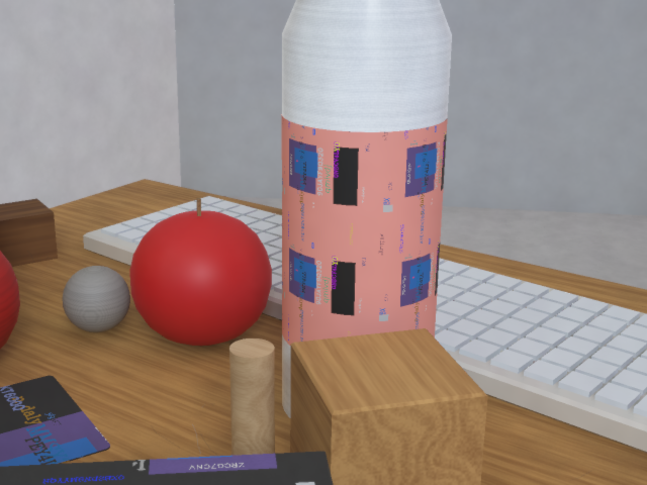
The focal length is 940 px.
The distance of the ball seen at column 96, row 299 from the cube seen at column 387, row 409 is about 239 mm.
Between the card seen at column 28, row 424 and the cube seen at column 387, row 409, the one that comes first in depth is the cube.
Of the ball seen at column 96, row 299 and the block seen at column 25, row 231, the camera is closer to the ball.
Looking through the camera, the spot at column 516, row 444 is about 451 mm away.
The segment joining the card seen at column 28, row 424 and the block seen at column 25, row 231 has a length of 233 mm.
